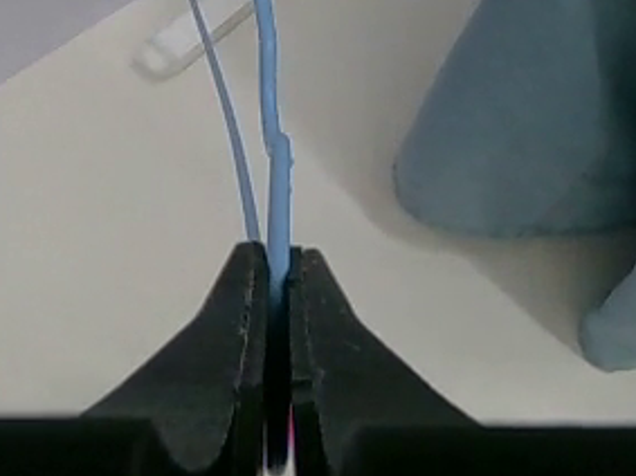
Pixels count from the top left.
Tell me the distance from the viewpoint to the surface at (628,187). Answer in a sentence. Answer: I'd estimate 56.2 cm.
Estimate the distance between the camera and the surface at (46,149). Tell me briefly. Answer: Approximately 66.3 cm.
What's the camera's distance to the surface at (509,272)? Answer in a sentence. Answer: Its depth is about 63.4 cm.
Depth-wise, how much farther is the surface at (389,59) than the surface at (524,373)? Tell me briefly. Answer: Just about 10.9 cm.
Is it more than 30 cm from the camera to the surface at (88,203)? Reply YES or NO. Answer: YES
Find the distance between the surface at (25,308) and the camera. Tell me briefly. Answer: 60.9 cm from the camera.
